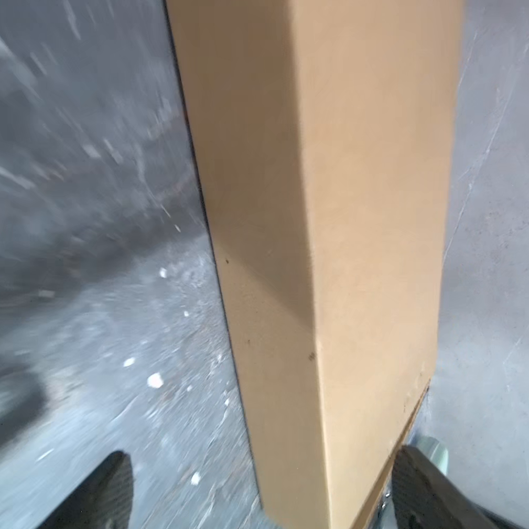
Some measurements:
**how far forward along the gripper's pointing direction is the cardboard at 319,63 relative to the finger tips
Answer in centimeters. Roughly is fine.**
Still 5 cm.

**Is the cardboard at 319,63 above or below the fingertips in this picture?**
In the picture, the cardboard at 319,63 is above the fingertips.

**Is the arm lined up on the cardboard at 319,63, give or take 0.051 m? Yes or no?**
no

